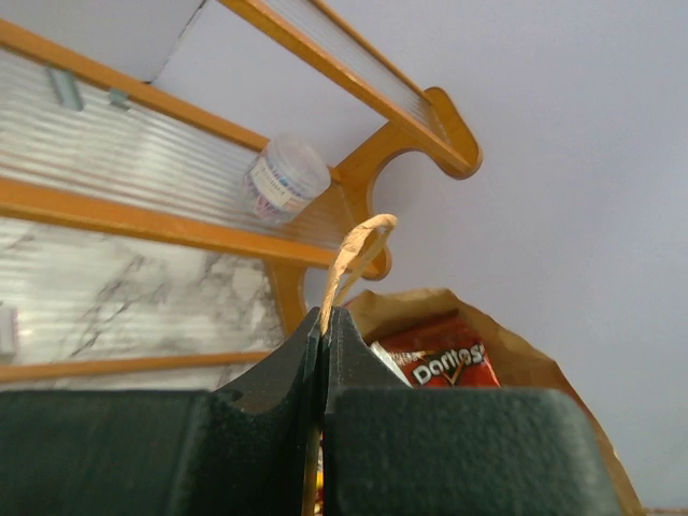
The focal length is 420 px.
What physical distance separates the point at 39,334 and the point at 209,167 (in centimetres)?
18.6

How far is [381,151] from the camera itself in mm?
465

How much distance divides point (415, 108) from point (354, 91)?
0.465 feet

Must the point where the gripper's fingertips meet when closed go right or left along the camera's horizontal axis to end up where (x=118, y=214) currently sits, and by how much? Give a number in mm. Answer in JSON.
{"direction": "left", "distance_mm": 128}

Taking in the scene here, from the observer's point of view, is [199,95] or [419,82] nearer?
[419,82]

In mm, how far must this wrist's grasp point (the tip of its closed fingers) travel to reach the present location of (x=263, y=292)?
402

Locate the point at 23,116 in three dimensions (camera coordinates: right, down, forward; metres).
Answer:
(-0.192, -0.087, 0.247)

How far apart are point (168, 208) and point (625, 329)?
50.8cm

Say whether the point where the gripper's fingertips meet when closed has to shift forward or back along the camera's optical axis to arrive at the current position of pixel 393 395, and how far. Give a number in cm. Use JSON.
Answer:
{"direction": "back", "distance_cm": 11.6}

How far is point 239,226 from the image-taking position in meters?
0.33

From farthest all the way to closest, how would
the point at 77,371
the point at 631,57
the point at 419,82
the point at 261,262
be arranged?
the point at 261,262, the point at 419,82, the point at 631,57, the point at 77,371

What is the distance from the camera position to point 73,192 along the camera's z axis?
24.1 cm

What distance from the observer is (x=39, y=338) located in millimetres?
323

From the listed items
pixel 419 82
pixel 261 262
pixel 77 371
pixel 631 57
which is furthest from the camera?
pixel 261 262

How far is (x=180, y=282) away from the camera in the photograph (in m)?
0.45

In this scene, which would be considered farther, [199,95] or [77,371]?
[199,95]

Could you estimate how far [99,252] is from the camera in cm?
39.7

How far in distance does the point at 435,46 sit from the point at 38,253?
1.453 feet

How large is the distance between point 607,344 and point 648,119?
0.26 meters

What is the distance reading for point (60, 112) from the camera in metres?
0.26

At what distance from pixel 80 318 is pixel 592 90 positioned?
532 mm

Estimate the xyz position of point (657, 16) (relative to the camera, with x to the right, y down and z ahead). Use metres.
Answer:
(0.288, -0.230, 0.389)

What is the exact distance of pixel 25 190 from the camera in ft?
0.69

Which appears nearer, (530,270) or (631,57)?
(631,57)

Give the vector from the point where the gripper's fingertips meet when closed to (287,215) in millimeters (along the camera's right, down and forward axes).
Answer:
(-43, -59, 205)

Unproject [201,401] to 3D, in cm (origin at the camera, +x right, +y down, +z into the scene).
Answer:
(-1.1, 1.1, 3.3)

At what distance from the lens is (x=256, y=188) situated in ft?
1.10
